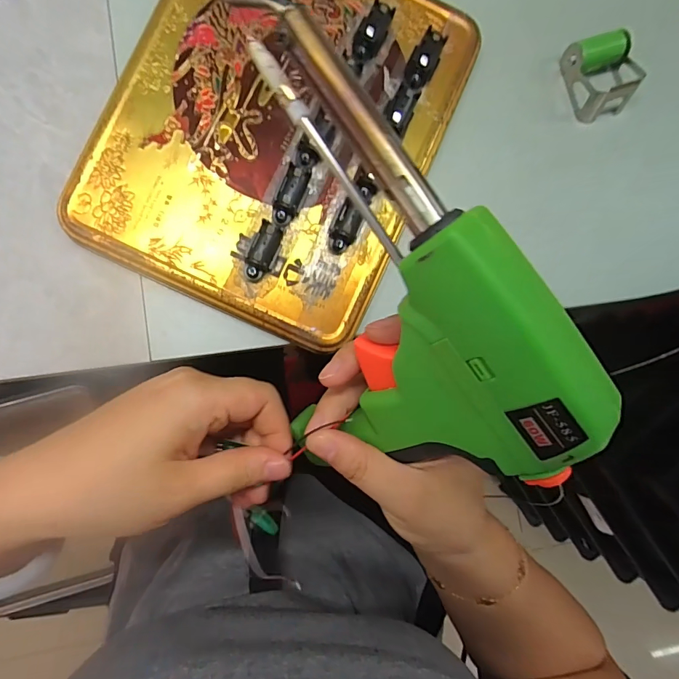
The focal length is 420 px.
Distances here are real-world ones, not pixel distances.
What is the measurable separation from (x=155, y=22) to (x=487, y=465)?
30.6 centimetres

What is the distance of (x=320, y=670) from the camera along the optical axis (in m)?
0.215

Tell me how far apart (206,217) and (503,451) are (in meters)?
0.204

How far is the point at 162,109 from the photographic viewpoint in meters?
0.248

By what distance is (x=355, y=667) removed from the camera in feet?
0.717

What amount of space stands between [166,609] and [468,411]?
302 millimetres

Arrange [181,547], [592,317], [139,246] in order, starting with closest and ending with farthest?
[139,246] → [181,547] → [592,317]

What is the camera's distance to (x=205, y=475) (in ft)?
0.555

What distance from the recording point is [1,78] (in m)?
0.248

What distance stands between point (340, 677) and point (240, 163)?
0.290 m

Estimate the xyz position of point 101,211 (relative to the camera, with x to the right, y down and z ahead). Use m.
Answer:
(-0.143, -0.076, 0.242)

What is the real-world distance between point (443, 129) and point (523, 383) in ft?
0.682

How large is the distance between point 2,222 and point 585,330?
1032 millimetres

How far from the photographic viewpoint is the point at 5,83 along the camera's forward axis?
24.8cm

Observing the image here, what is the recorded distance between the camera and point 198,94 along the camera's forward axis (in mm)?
252

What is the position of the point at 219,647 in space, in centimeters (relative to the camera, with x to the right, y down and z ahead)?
(-6.4, 16.2, 21.5)

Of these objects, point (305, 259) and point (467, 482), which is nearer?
point (467, 482)

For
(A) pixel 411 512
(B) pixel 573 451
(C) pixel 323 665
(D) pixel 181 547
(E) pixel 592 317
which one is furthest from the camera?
(E) pixel 592 317

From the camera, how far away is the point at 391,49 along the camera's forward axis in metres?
0.276

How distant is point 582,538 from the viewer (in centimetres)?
83.2

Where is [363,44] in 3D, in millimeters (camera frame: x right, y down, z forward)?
(13, -179, 261)

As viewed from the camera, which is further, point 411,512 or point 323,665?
point 323,665

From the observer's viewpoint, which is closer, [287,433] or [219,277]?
[287,433]
